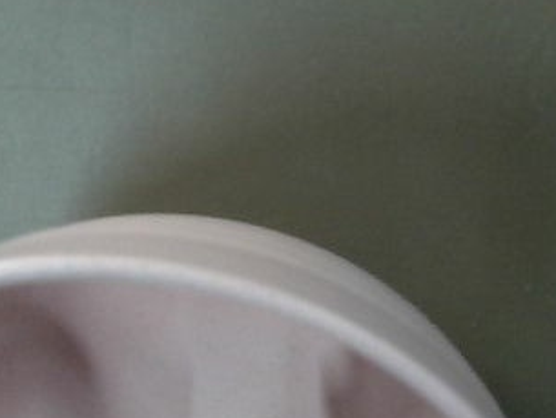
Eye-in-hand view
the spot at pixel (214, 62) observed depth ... 144mm
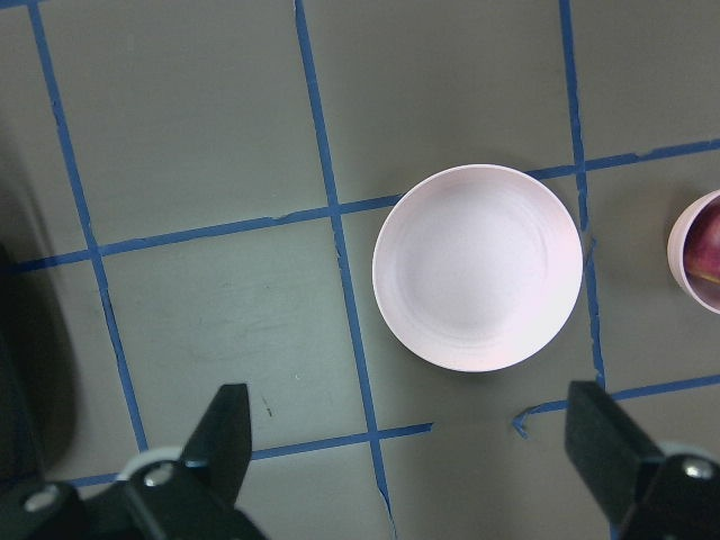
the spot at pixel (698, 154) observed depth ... 503mm
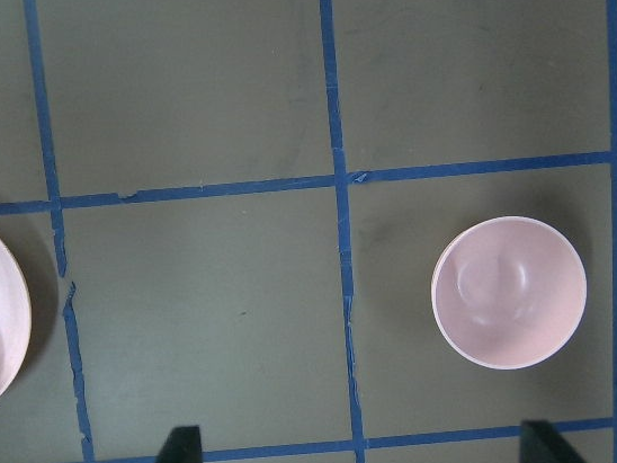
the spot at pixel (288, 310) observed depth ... 453mm
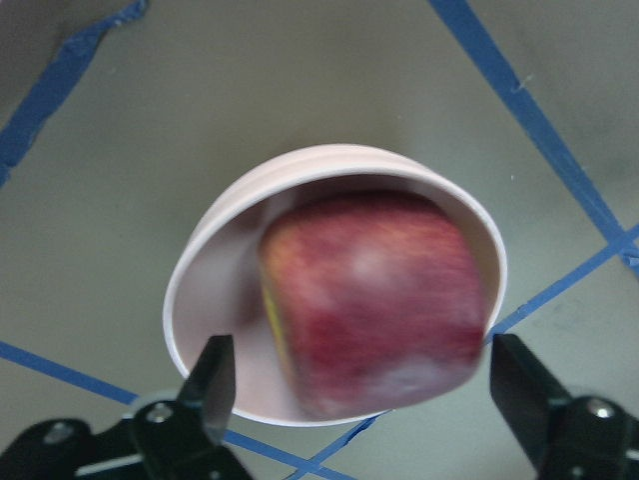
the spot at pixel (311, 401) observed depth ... 155mm
